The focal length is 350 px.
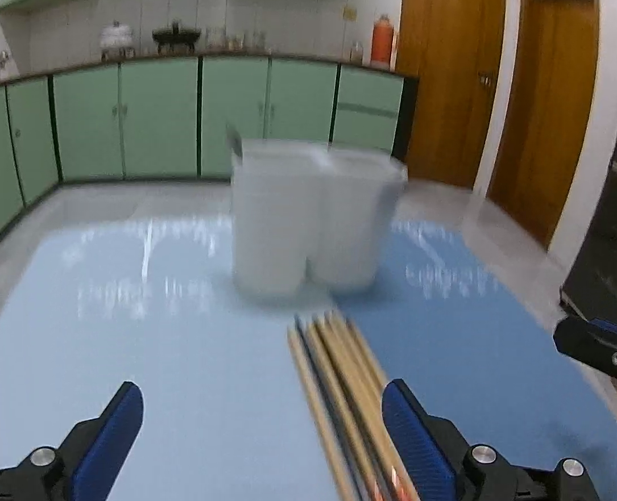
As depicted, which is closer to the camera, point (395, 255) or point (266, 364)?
point (266, 364)

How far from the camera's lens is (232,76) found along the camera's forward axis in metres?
1.66

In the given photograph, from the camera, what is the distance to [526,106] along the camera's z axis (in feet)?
7.14

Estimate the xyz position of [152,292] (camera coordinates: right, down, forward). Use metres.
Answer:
(-0.143, 0.037, 0.297)

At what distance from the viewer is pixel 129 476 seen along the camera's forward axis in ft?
0.49

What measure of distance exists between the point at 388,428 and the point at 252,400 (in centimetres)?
13.7

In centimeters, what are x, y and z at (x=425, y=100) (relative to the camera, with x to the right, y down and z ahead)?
(89.0, -112.7, 233.6)

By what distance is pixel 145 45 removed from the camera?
6.216 ft

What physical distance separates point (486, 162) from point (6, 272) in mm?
3218

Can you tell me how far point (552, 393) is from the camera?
251mm

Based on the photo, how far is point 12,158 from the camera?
1.24m

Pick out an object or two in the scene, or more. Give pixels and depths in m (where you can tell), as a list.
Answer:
- metal utensil handle [234, 138]
- translucent white two-compartment holder [308, 221]: 0.293 m

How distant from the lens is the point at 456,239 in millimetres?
496

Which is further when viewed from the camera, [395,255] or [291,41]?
[291,41]

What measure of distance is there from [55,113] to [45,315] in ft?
6.67

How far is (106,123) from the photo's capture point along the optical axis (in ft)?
5.49

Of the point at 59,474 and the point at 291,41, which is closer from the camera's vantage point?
the point at 59,474

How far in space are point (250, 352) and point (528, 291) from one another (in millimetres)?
1637
